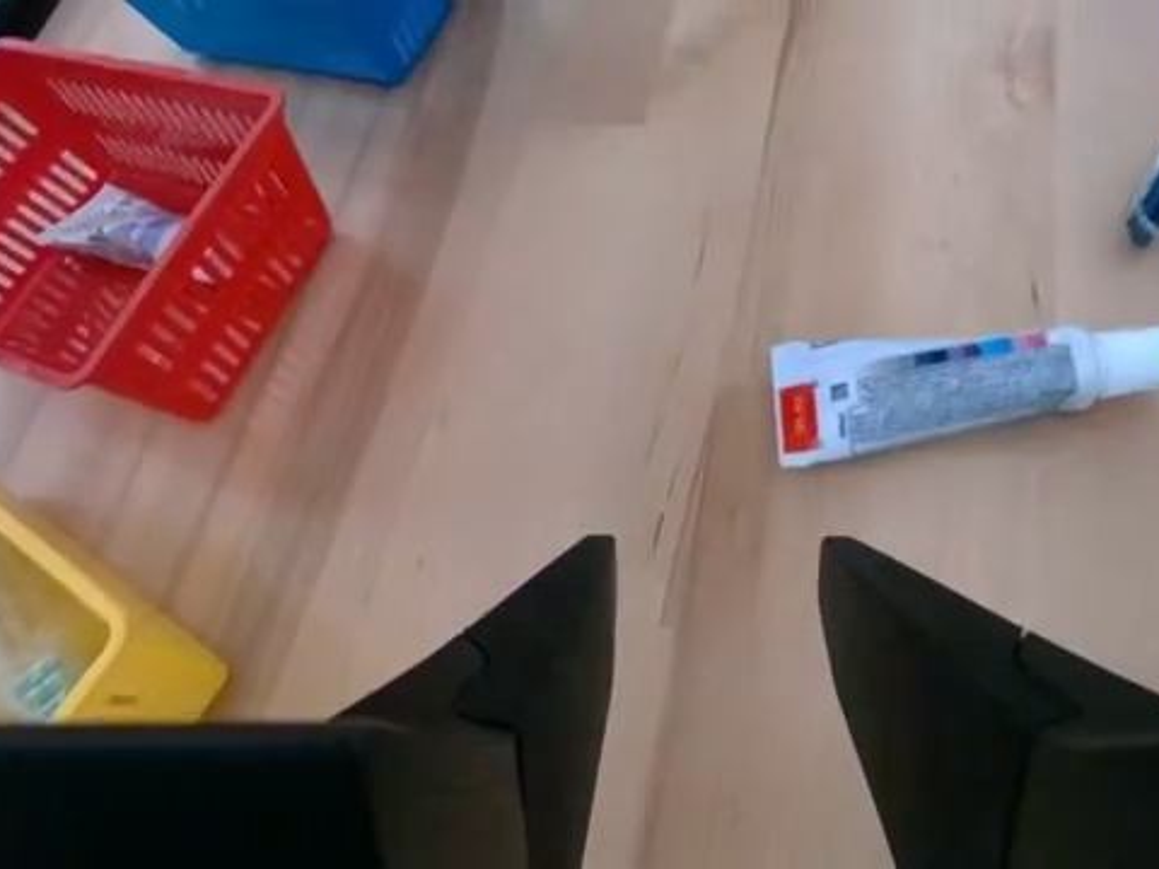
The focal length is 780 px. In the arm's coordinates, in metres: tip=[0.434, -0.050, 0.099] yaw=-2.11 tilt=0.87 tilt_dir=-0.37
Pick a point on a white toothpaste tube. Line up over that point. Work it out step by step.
White toothpaste tube: at (872, 397)
Spot straight below the gripper: (769, 709)
Error right in the image ~ 0.034 m
Error up in the image ~ 0.076 m
Image right, in the arm's axes = (cos(yaw), sin(yaw)) = (cos(-2.11), sin(-2.11)) = (-0.513, -0.858)
Image up, in the arm's axes = (-sin(yaw), cos(yaw)) = (0.858, -0.513)
Move = error right * image right + error up * image up = 0.034 * (-0.513, -0.858) + 0.076 * (0.858, -0.513) = (0.048, -0.068) m
Goal = tip + move = (0.434, -0.050) + (0.048, -0.068) = (0.482, -0.118) m
Distance to move = sqrt(0.048**2 + (-0.068)**2) = 0.083 m
Already lined up (within 0.02 m)? 0.083 >= 0.02, so no
